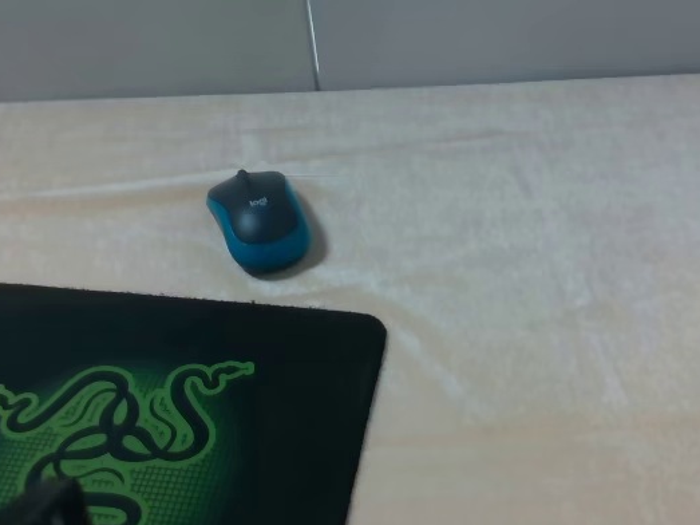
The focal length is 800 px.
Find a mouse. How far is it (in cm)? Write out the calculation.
Pixel: (256, 208)
Endpoints: (225, 237), (298, 201)
Apparent size = √((298 - 225)² + (237 - 201)²) = 81 px
True size ≈ 5.4 cm
Distance = focal length × true size / apparent size = 800 × 5.4 / 81 = 53.3 cm
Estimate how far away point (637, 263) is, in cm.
51.4
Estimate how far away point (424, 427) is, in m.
0.44
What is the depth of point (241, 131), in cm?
63.1
